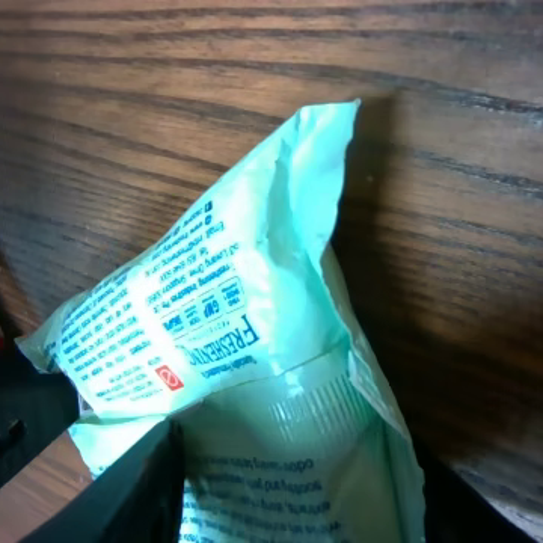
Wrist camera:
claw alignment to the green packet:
1.3 cm to the left, 2.5 cm up
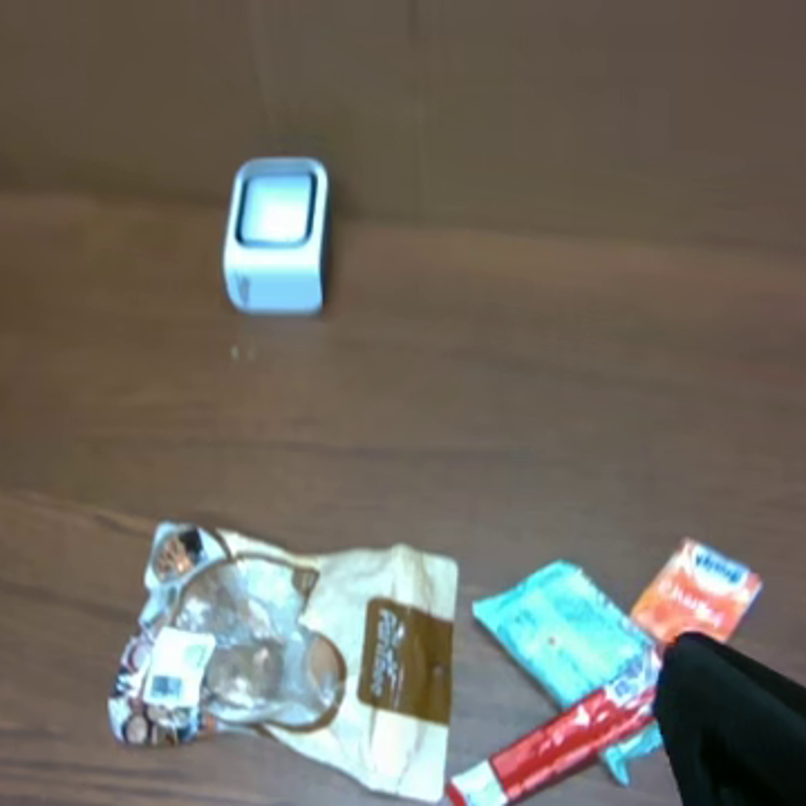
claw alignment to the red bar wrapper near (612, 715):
17.3 cm to the right, 27.2 cm down
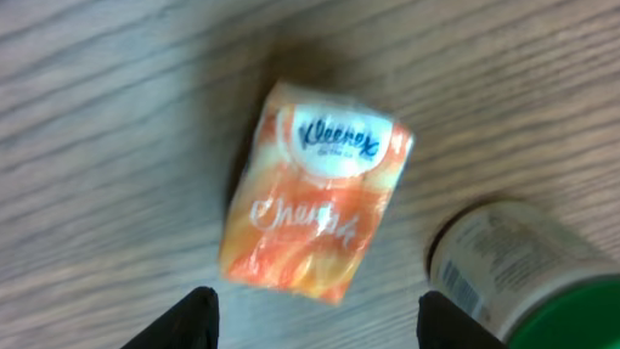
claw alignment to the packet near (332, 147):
0.3 cm to the right, 2.3 cm up
